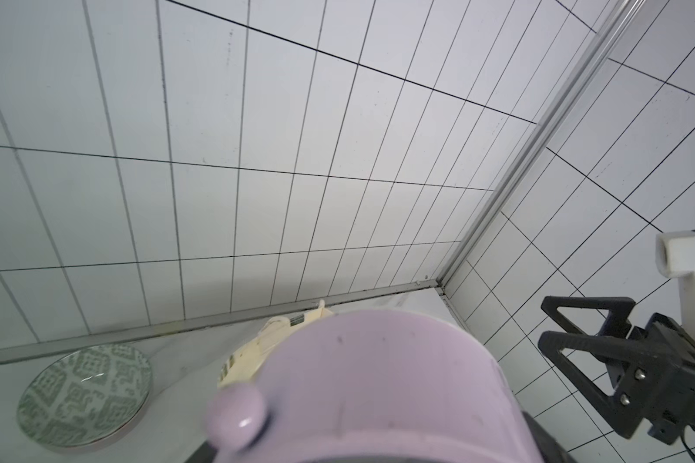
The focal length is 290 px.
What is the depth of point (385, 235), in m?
0.669
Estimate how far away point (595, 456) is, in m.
0.597
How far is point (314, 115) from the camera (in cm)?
41.4
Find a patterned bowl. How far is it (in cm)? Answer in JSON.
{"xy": [85, 396], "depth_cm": 38.2}
